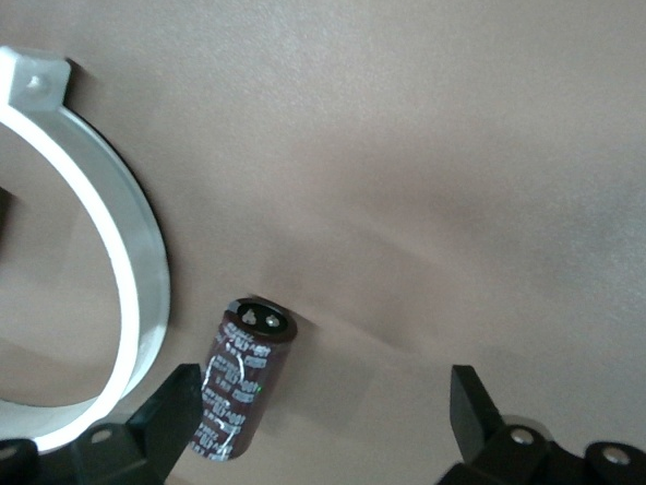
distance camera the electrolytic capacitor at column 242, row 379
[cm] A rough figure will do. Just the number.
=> 16
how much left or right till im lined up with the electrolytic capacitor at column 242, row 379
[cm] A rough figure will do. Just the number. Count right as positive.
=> -3
